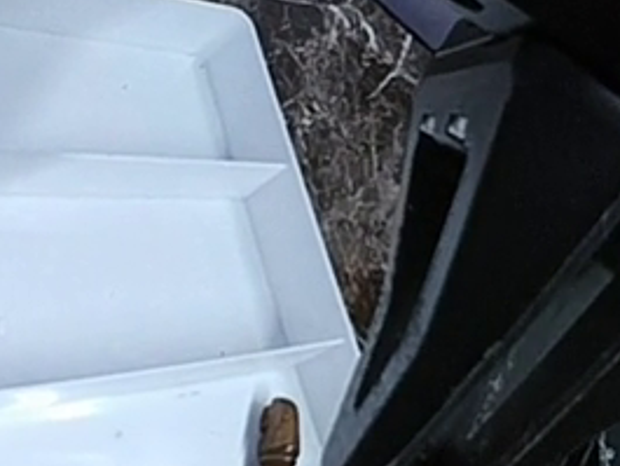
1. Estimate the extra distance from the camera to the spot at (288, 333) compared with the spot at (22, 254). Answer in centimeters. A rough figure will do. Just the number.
6
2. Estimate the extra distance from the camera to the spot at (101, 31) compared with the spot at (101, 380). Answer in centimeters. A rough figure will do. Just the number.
7
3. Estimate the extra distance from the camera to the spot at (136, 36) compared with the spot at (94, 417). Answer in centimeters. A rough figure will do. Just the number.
7
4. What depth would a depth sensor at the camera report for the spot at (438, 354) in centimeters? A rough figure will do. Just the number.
11
